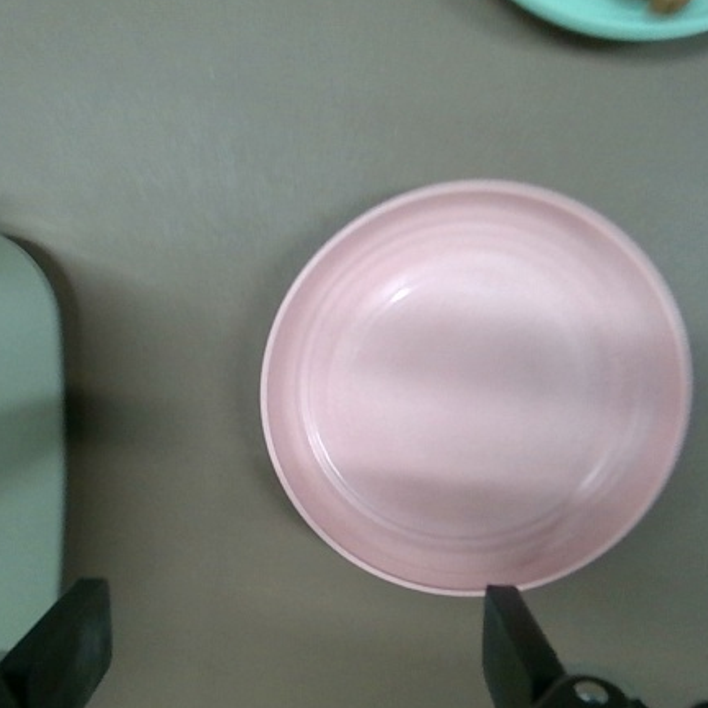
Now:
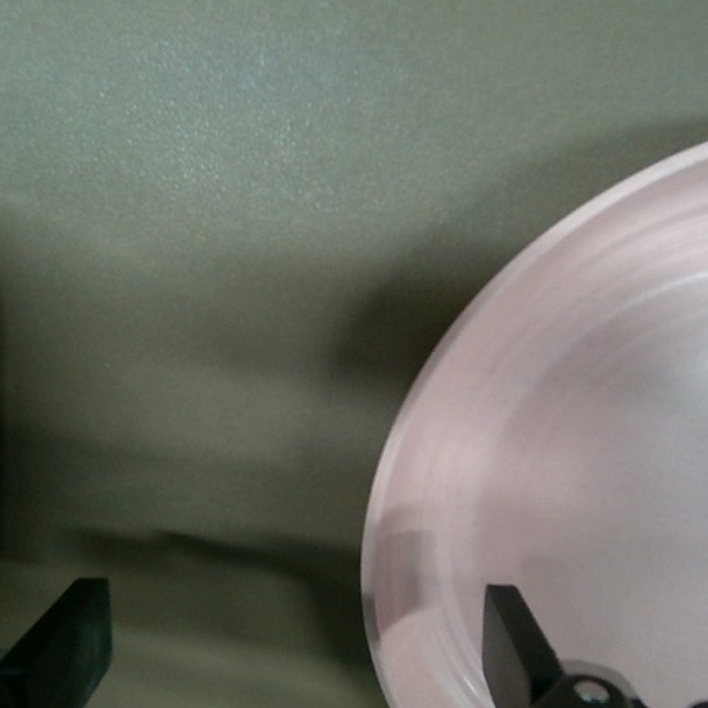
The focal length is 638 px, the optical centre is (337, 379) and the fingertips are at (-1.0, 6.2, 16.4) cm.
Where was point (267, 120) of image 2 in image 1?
[202, 206]
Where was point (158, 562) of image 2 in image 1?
[168, 452]
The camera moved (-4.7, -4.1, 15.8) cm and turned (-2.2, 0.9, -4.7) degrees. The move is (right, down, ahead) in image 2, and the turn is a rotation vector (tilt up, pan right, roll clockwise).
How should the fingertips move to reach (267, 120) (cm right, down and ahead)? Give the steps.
Match in image 1: (202, 206)
Lens distortion: small
Corrected for the turn = (202, 206) rotated by (2.2, -0.9, 4.7) degrees = (206, 168)
Disparity in x = 206 - 267 = -61 px
Pixels from centre = 206 - 337 = -131 px
Depth = (focal length * move right - pixels from centre * move ahead) / disparity = (638 * (-4.7) - (-131) * 15.8) / (-61) = (-2998.6 - (-2069.8)) / (-61) = -928.8 / (-61) = 15.2 cm
Right of the camera = (x - centre x) * depth / focal length = (267 - 337) * 15.2 / 638 = -1.7 cm
Down from the camera = (y - centre y) * depth / focal length = (120 - 379) * 15.2 / 638 = -6.2 cm
Offset = (right, down, depth) - fingertips = (-1.7, -6.2, 15.2) - (-1.0, 6.2, 16.4) = (-0.7, -12.4, -1.2) cm
Would the fingertips close on that exact spot? no
